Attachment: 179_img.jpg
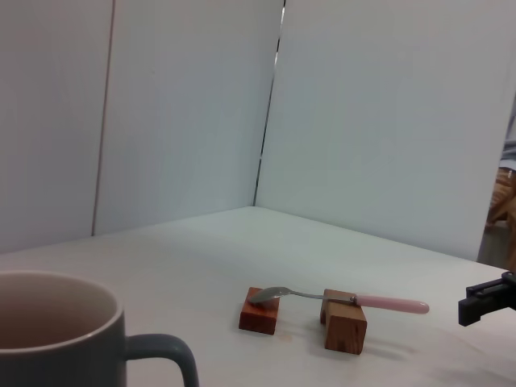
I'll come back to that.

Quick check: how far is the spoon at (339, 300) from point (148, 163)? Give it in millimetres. 356
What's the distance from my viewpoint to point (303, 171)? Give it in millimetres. 918
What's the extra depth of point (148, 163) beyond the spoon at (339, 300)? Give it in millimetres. 249
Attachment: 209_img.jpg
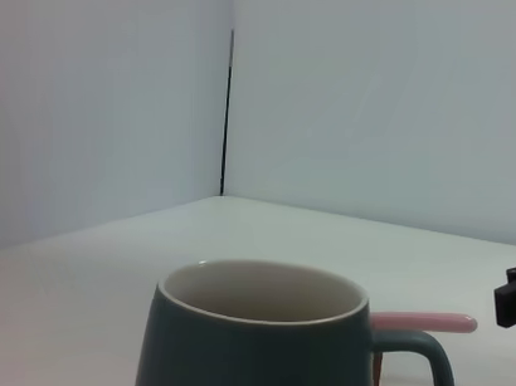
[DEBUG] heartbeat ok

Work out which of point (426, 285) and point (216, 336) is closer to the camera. point (216, 336)
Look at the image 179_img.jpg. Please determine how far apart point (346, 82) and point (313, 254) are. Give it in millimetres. 347
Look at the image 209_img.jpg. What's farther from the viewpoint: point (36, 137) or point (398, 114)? point (398, 114)
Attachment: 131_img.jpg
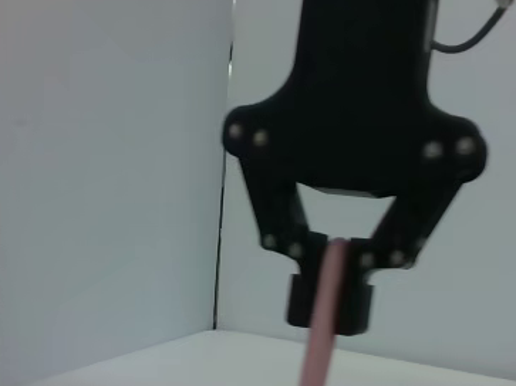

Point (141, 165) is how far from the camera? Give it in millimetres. 816
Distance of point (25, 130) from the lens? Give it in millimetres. 668
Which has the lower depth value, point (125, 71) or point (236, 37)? point (125, 71)
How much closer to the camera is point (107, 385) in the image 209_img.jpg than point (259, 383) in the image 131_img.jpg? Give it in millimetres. 344
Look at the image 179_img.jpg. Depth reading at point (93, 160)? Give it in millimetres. 587
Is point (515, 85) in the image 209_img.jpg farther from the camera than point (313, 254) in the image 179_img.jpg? Yes
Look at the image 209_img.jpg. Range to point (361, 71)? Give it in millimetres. 871
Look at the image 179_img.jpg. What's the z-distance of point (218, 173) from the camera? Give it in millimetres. 835
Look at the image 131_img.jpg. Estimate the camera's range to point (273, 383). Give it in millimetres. 749
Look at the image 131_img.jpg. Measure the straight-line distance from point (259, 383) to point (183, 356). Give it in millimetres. 109
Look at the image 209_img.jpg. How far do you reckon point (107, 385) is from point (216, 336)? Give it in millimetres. 176
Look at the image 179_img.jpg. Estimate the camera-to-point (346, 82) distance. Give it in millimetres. 865
